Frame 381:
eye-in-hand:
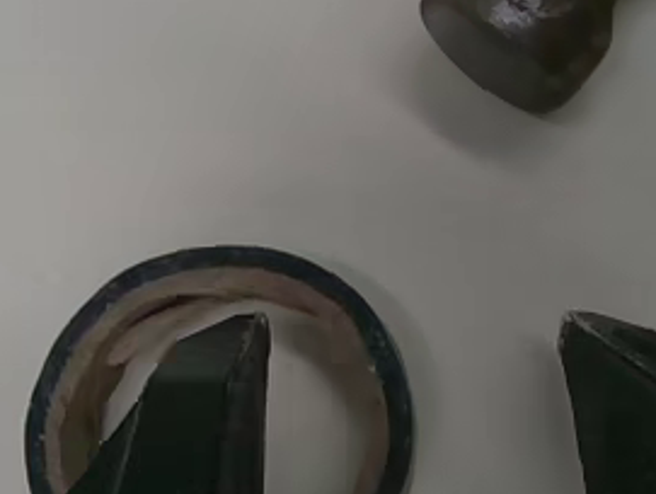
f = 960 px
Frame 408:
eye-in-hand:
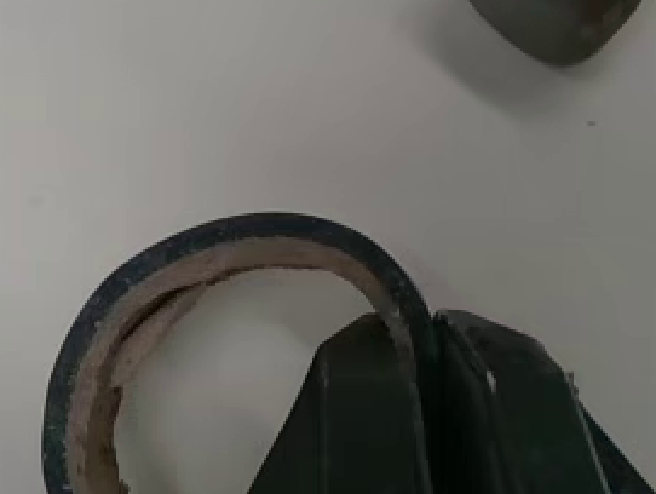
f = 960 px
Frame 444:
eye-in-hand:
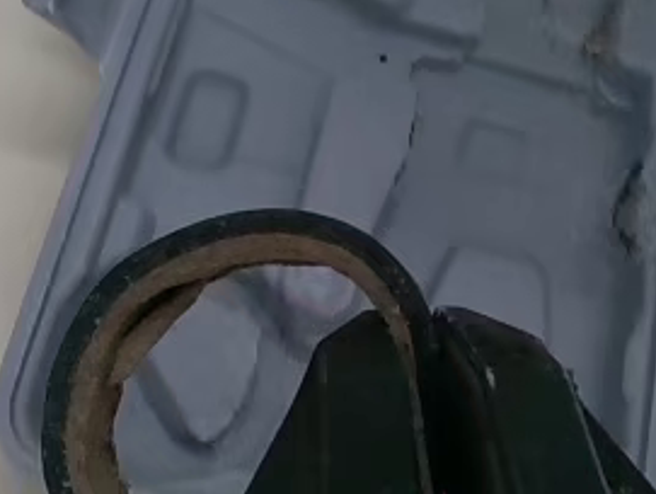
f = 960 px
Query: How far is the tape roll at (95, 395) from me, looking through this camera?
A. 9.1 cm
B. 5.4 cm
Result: A. 9.1 cm
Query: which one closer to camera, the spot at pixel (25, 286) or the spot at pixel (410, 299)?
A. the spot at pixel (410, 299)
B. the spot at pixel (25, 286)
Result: A. the spot at pixel (410, 299)
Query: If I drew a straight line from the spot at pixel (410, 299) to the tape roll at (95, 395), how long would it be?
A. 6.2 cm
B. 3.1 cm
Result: B. 3.1 cm
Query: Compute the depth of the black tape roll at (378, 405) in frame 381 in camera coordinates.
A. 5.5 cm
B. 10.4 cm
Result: B. 10.4 cm
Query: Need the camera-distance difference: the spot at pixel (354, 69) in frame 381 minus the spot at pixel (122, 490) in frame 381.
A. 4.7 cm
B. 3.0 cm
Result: A. 4.7 cm
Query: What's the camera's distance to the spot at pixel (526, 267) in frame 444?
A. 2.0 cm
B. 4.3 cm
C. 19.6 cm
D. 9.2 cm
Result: C. 19.6 cm
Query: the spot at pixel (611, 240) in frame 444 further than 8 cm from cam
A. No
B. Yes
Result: B. Yes
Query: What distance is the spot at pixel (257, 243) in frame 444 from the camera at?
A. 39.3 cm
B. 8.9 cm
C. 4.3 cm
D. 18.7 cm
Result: B. 8.9 cm
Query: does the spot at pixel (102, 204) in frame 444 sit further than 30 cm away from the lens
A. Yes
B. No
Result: B. No
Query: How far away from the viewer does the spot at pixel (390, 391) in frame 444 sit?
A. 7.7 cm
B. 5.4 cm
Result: A. 7.7 cm
